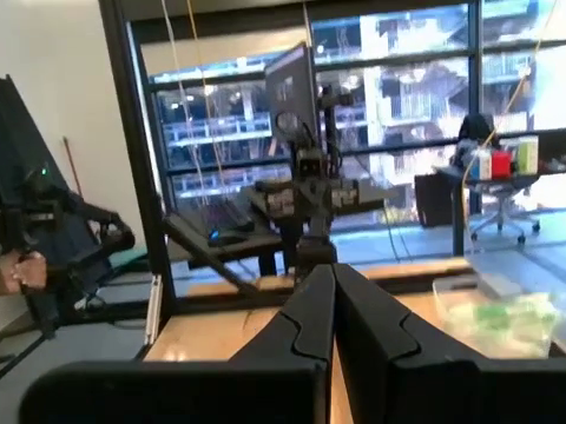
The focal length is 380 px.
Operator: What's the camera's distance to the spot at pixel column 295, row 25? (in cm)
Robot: 350.2 centimetres
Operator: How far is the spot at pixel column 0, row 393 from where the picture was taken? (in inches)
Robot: 84.6 inches
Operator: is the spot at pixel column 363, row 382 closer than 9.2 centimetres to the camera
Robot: Yes
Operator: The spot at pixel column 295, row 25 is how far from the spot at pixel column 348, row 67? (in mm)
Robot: 633 millimetres
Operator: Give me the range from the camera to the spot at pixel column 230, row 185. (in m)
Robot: 3.926 metres
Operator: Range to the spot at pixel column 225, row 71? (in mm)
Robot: 3663 millimetres
